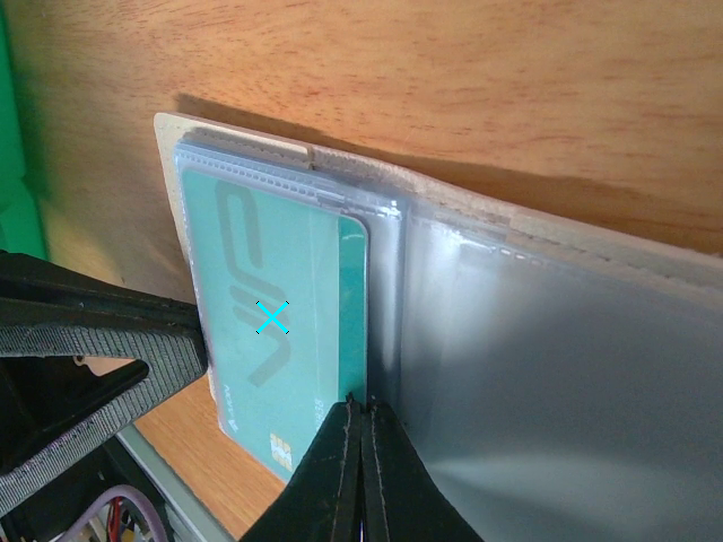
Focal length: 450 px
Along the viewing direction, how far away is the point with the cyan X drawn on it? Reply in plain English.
Estimated at 0.100 metres.
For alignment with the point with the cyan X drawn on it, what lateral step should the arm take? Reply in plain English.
Looks like 0.020 metres left.
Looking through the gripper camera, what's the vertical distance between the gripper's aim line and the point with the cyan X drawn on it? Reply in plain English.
It's 0.018 metres up.
